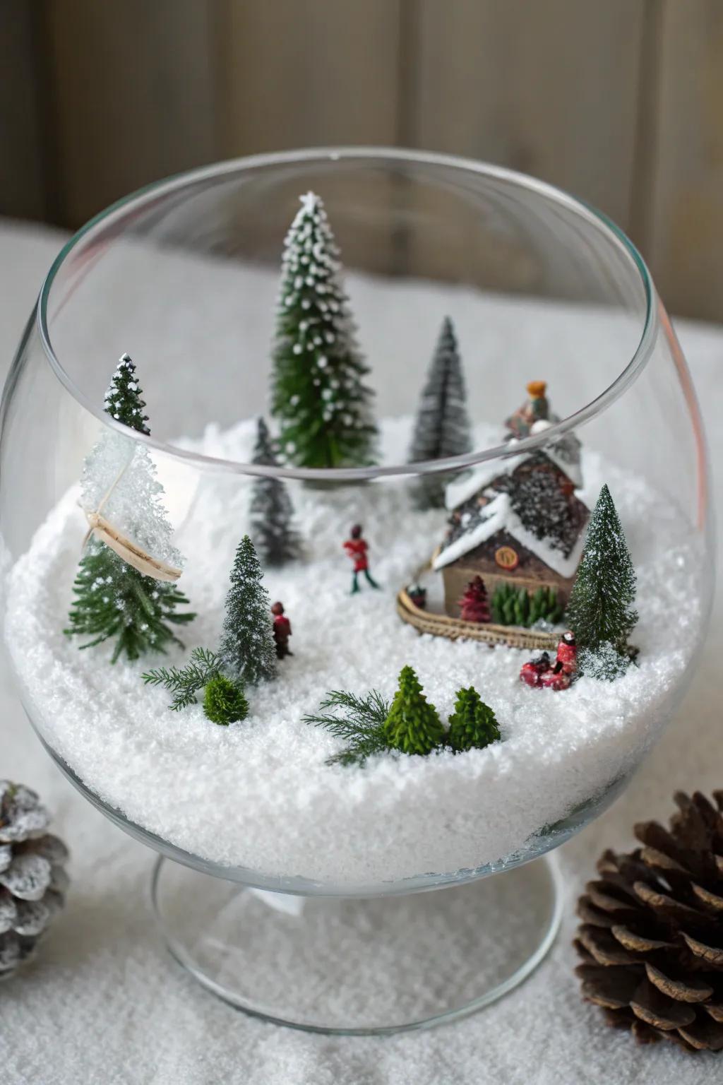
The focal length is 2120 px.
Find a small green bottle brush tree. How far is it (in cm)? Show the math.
Pixel: (139, 516)
Edges: (121, 358), (128, 657)
Size in pixels = sqrt((128 - 121)^2 + (657 - 358)^2) = 299 px
Actual size: about 8.1 cm
Depth = focal length * actual size / size in pixels = 2120 * 8.1 / 299 = 57.4 cm
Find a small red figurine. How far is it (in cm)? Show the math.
Pixel: (359, 558)
Edges: (354, 524), (358, 590)
Size in pixels = sqrt((358 - 354)^2 + (590 - 524)^2) = 66 px
Actual size: about 2.0 cm
Depth = focal length * actual size / size in pixels = 2120 * 2.0 / 66 = 64.2 cm
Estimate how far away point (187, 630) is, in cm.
59.2
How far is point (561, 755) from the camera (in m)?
0.56
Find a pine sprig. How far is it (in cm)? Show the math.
Pixel: (354, 724)
Edges: (327, 694), (378, 752)
Size in pixels = sqrt((378 - 327)^2 + (752 - 694)^2) = 77 px
Actual size: about 2.1 cm
Depth = focal length * actual size / size in pixels = 2120 * 2.1 / 77 = 57.8 cm
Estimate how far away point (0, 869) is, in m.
0.61
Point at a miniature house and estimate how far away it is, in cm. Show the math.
Pixel: (515, 521)
Edges: (450, 614), (575, 439)
Size in pixels = sqrt((575 - 450)^2 + (614 - 439)^2) = 215 px
Actual size: about 6.3 cm
Depth = focal length * actual size / size in pixels = 2120 * 6.3 / 215 = 62.1 cm
